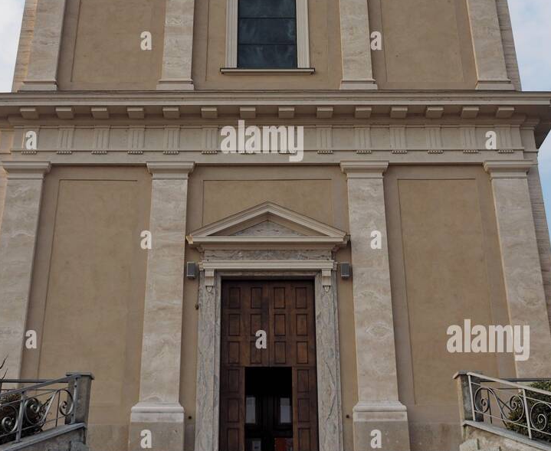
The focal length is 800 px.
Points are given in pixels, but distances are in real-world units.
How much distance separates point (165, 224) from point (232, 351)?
2.61 m

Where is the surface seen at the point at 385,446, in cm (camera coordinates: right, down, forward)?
(177, 356, 1319)

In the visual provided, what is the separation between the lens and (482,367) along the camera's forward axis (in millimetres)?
13891

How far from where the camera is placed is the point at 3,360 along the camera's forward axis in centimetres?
1364

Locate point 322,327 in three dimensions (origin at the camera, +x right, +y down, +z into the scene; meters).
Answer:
(0.81, 1.76, 13.99)

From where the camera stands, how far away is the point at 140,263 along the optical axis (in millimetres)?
14411

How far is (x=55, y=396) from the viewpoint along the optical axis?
43.4 ft

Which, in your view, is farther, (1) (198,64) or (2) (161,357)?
(1) (198,64)

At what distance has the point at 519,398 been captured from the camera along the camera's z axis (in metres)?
11.0

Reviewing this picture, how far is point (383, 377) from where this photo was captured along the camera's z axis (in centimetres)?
1365

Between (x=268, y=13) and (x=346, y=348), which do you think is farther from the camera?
(x=268, y=13)

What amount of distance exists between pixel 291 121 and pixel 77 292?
16.7ft

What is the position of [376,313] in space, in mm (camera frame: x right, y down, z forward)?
(1760, 1526, 14033)

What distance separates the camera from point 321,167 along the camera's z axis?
15.1m

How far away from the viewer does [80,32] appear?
16406 mm

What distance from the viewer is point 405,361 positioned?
45.5 ft

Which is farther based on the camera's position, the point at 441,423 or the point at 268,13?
the point at 268,13

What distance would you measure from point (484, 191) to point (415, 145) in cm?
154

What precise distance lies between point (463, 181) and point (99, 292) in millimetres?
7058

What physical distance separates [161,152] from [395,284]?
16.4 feet

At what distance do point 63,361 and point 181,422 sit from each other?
7.67ft
